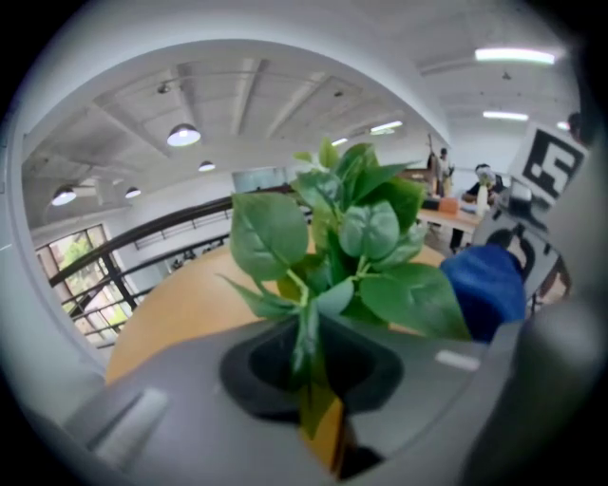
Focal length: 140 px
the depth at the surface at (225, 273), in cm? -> About 38.1 centimetres
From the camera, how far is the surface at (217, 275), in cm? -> About 37.4 centimetres
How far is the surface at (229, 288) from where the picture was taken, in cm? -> About 31.8 centimetres
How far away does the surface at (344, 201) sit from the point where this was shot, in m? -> About 0.094 metres
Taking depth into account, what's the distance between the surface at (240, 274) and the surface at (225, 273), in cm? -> About 5.8 centimetres
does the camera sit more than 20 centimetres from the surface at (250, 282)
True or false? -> True
